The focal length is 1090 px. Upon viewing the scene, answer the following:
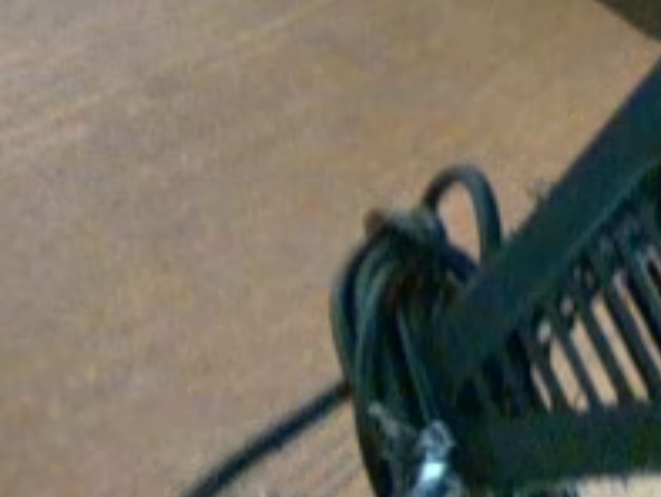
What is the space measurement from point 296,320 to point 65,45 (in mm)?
139

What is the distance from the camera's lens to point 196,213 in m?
0.397

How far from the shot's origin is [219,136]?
42.1 cm

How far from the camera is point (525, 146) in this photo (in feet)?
1.527

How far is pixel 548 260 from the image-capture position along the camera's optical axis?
16.0cm

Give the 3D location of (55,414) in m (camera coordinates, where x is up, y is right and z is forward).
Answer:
(-0.045, -0.073, 0.338)

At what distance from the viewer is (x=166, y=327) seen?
36.5 centimetres

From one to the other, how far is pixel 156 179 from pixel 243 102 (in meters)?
0.054

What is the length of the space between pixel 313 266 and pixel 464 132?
10.4cm

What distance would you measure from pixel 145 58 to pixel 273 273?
10.5 cm

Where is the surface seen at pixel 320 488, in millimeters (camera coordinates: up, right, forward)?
(-71, -1, 343)

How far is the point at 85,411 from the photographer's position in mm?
341

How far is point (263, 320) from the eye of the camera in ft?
1.231

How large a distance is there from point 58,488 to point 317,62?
20.6 centimetres

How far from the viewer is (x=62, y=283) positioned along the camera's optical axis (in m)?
0.365

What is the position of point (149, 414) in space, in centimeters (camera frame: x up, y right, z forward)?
(-4.7, -4.9, 34.5)

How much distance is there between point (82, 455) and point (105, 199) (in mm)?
92

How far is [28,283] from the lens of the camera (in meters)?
0.362
